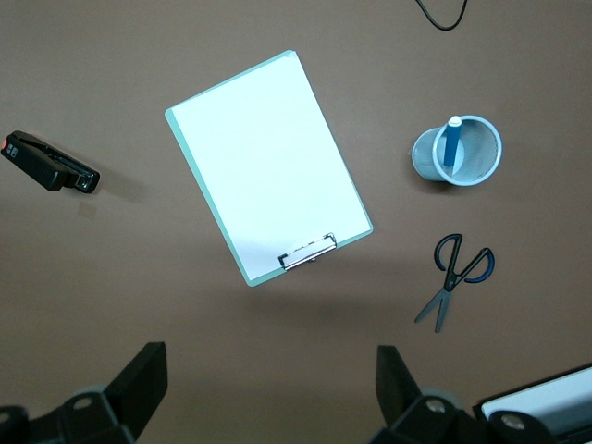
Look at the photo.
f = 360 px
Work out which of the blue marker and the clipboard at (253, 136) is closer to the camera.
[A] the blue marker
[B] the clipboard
[A] the blue marker
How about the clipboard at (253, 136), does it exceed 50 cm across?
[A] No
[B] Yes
[A] No
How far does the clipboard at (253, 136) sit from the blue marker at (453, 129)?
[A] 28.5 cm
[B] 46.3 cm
[A] 28.5 cm
